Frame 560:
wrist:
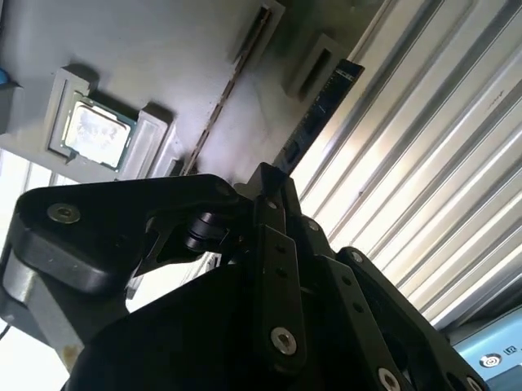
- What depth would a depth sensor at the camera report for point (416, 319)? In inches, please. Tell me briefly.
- 3.6 inches or so.
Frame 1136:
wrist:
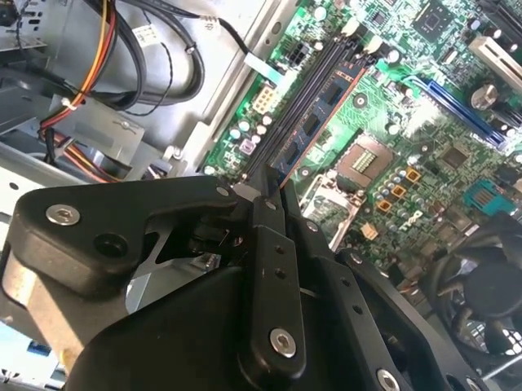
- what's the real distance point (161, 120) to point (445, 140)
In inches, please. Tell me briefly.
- The distance is about 9.7 inches.
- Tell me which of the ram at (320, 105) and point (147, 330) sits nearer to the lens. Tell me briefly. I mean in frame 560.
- It looks like point (147, 330) is nearer.
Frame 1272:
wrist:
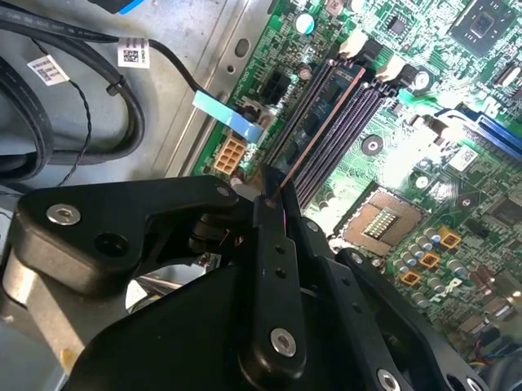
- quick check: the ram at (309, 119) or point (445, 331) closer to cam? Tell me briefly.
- The ram at (309, 119) is closest.
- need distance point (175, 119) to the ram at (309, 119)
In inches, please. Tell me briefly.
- It's about 2.9 inches.
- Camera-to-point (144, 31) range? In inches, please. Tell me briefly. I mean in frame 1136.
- Its depth is about 9.3 inches.
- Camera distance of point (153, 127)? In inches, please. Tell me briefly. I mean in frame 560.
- Approximately 7.4 inches.
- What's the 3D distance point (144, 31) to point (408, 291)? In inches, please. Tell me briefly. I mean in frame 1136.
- approx 12.7 inches
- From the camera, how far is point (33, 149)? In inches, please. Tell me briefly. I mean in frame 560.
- Somewhere near 8.0 inches.
